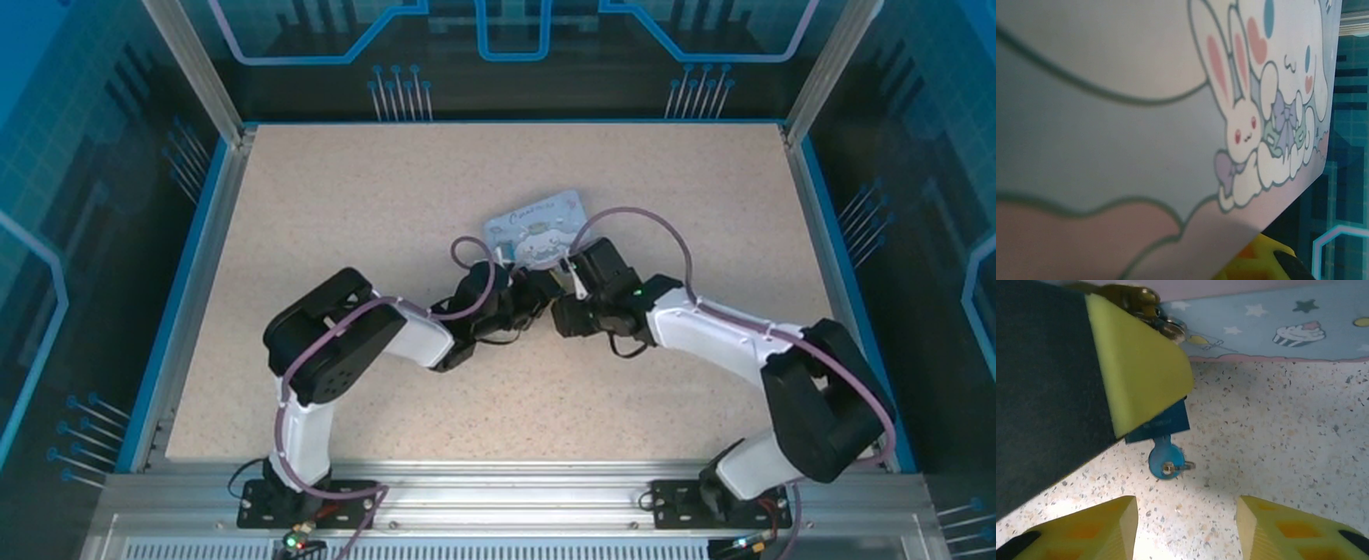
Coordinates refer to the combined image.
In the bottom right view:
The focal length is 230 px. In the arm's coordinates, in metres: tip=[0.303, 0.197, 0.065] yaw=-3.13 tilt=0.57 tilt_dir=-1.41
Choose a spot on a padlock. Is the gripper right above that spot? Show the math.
Padlock: at (1133, 297)
Going straight down, the gripper lands at: (1194, 485)
Offset right in the image ~ -0.014 m
Offset up in the image ~ 0.073 m
Image right, in the arm's axes = (cos(yaw), sin(yaw)) = (cos(-3.13), sin(-3.13)) = (-1.000, -0.012)
Image up, in the arm's axes = (-sin(yaw), cos(yaw)) = (0.012, -1.000)
Move = offset right * image right + offset up * image up = -0.014 * (-1.000, -0.012) + 0.073 * (0.012, -1.000) = (0.015, -0.073) m
New position = tip + move = (0.303, 0.197) + (0.015, -0.073) = (0.318, 0.124) m
Length of the move = sqrt(0.015**2 + (-0.073)**2) = 0.075 m
Lined up (within 0.02 m)? 0.075 >= 0.02, so no
